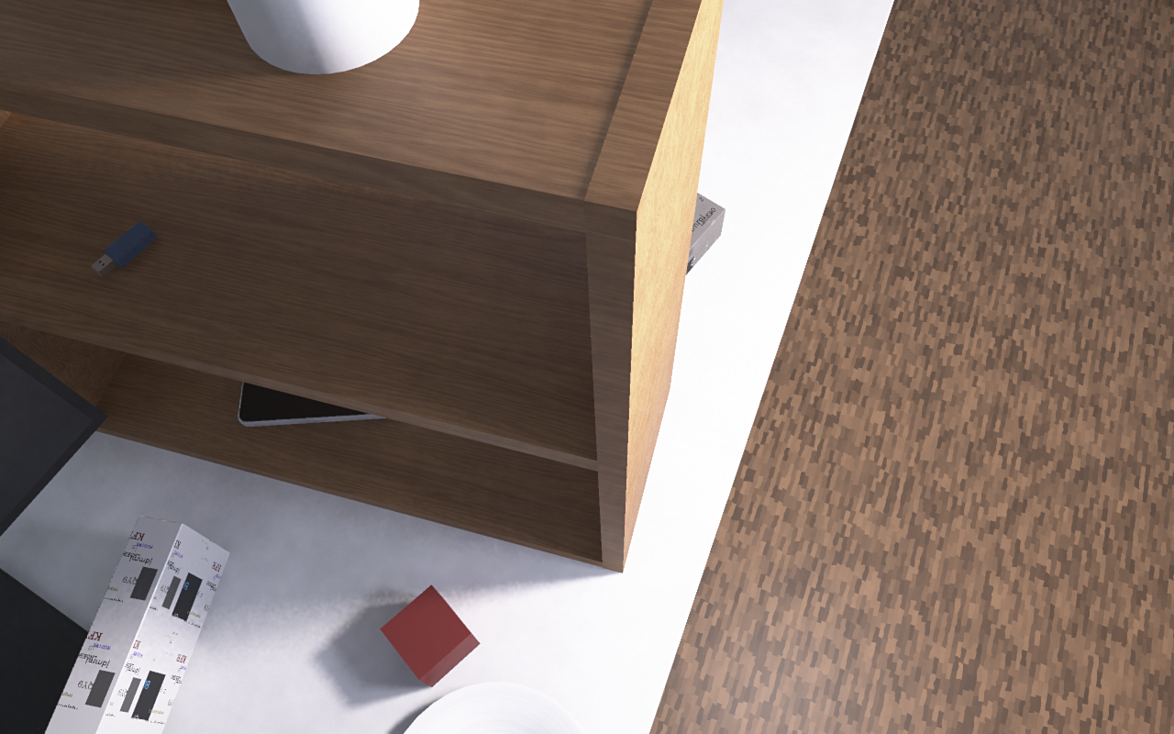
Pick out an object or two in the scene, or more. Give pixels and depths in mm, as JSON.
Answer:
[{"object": "plug", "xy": [125, 249], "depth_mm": 550}]

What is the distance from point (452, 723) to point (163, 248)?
0.406 m

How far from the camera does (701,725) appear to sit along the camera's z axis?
139.4 centimetres

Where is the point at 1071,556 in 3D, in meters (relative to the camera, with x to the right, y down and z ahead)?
(0.863, 0.337, 1.502)

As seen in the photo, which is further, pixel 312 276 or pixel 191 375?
pixel 191 375

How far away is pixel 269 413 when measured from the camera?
759 millimetres

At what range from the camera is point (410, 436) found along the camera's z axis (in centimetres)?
75.4

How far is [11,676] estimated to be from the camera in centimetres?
67.8

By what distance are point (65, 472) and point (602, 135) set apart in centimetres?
70.2

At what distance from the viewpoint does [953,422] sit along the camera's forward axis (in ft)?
5.326

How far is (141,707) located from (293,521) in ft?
0.585

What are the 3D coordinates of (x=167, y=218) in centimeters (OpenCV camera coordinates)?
(-28.5, -10.1, 57.3)

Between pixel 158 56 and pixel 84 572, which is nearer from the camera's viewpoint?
pixel 158 56

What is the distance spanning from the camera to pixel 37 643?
0.689 metres

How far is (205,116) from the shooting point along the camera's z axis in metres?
0.293

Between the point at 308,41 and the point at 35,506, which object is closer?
the point at 308,41

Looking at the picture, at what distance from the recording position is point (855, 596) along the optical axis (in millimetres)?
1481

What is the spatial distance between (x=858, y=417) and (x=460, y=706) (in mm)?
1176
